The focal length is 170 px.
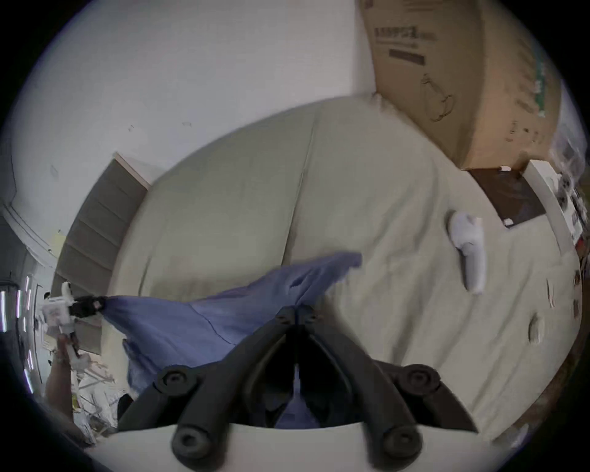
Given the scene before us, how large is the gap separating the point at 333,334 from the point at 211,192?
531 mm

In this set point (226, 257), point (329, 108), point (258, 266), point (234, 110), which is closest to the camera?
point (258, 266)

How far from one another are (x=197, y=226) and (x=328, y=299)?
0.384m

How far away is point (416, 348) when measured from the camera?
16.6cm

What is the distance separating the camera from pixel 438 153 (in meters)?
0.299

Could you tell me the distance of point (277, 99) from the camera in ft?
2.054

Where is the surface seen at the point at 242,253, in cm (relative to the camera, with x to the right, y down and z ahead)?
(-10.3, 3.3, 33.2)

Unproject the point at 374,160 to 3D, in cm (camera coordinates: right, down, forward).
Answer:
(17.9, -17.1, 34.3)

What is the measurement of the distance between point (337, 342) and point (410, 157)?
0.420 meters

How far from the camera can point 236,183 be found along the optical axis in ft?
1.509

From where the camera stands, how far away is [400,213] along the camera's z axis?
0.267 meters

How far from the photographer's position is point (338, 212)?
0.307 meters

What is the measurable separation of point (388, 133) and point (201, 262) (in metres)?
0.579

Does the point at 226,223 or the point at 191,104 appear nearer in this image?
the point at 226,223

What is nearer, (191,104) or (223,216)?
(223,216)

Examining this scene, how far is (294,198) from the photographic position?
35.8 cm

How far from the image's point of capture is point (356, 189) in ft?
1.046

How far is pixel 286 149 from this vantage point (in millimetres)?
466

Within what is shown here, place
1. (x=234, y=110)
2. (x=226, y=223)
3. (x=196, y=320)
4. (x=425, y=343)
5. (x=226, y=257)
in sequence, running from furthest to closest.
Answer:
(x=234, y=110), (x=226, y=223), (x=226, y=257), (x=196, y=320), (x=425, y=343)

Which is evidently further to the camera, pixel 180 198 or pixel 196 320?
pixel 180 198

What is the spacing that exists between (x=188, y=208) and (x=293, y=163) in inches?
14.41

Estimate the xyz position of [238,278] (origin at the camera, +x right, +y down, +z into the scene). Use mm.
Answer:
(-105, 79, 307)

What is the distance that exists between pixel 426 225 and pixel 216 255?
1.348 feet
